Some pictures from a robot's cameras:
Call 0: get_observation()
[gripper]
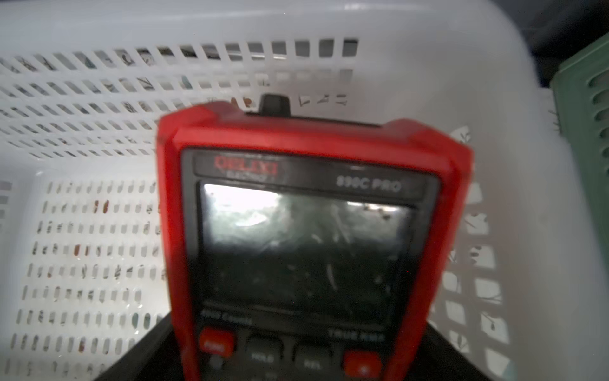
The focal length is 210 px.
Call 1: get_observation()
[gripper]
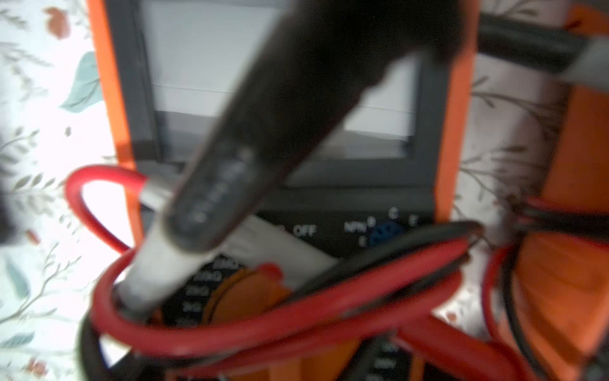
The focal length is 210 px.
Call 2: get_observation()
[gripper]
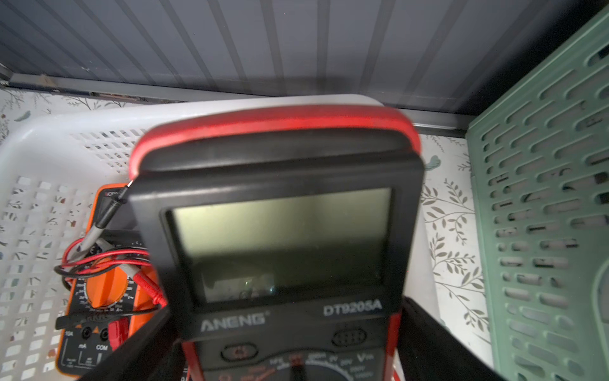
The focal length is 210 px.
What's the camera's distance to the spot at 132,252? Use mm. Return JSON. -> {"result_mm": 206}
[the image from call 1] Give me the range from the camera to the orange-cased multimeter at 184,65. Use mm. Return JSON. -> {"result_mm": 72}
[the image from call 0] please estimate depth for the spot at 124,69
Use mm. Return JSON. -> {"result_mm": 116}
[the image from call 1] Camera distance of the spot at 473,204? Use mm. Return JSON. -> {"result_mm": 101}
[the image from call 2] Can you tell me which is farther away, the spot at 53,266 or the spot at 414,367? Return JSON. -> {"result": "spot at 53,266"}
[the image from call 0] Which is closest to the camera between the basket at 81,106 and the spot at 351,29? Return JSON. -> {"result": "spot at 351,29"}
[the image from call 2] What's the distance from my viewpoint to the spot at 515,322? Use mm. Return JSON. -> {"result_mm": 184}
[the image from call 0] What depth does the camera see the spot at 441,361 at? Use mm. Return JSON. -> {"result_mm": 61}
